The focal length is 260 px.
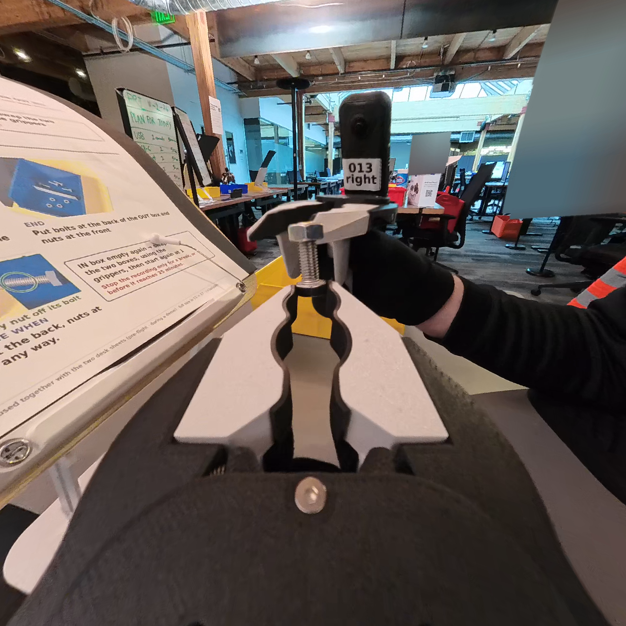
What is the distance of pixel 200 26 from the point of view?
3.308m

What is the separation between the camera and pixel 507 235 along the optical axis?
4261 millimetres

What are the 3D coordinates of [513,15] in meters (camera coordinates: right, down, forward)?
(2.194, -3.258, 2.876)

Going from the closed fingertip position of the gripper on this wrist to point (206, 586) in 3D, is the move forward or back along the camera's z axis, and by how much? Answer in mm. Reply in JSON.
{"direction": "back", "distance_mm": 112}

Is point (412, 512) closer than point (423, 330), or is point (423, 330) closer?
point (412, 512)

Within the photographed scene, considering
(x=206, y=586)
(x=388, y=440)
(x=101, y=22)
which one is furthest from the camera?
(x=101, y=22)

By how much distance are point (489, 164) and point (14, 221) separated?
278.2cm

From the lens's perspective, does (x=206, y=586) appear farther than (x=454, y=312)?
No

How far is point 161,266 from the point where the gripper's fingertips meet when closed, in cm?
16.5

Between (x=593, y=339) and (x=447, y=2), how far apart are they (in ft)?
14.861

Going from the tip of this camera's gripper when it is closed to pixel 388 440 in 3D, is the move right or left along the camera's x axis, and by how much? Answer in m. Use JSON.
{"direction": "right", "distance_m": 0.018}

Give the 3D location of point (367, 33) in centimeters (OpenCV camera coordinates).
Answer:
(67.1, -343.3, 322.5)

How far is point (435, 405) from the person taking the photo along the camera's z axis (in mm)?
70

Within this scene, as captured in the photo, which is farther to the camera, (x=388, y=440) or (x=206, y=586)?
(x=388, y=440)

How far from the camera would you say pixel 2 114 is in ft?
0.702

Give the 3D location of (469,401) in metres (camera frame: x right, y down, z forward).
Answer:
(0.043, 0.024, 0.072)

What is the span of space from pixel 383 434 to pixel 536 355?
338 millimetres

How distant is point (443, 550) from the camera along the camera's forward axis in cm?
4.3

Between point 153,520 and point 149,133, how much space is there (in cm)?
133.0

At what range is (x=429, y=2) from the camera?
295.8cm

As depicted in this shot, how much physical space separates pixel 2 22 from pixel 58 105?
22.644ft

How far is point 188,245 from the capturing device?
9.89 inches

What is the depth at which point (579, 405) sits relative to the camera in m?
0.320

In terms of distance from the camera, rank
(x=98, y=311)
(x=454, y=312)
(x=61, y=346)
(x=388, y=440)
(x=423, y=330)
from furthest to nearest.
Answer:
(x=423, y=330)
(x=454, y=312)
(x=98, y=311)
(x=61, y=346)
(x=388, y=440)

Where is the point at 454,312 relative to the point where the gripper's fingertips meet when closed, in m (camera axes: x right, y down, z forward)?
(0.165, 0.015, 0.154)

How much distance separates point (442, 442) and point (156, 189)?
0.346 m

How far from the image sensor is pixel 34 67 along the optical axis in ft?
16.007
